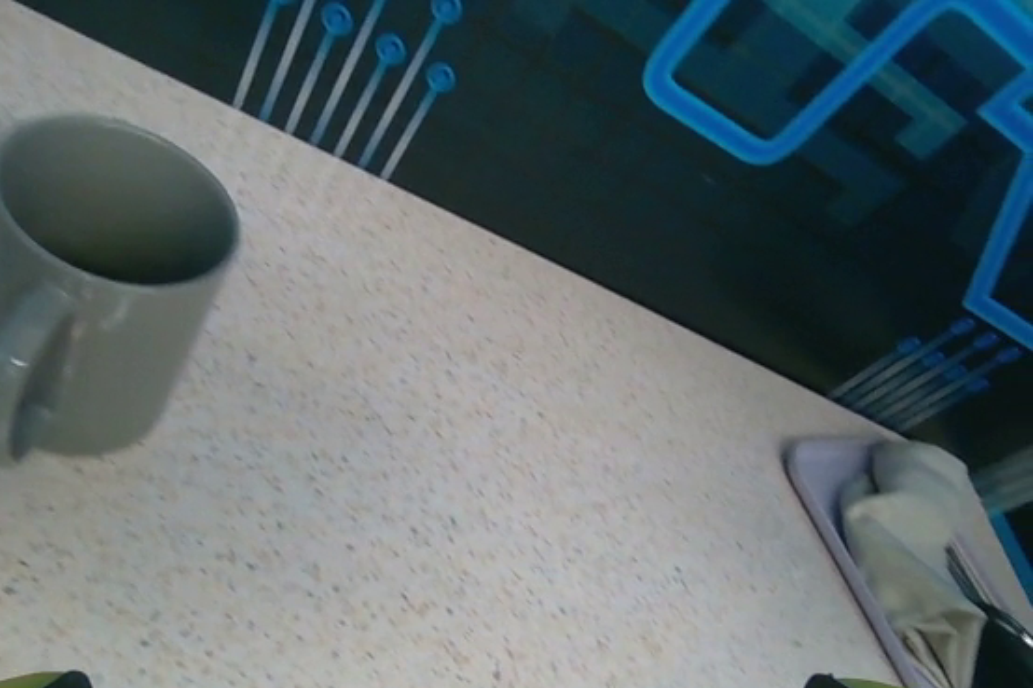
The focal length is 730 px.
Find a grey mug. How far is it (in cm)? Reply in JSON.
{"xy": [101, 280], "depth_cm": 22.2}
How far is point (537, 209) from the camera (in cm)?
55.3
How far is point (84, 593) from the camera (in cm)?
28.4
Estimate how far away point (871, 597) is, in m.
0.551
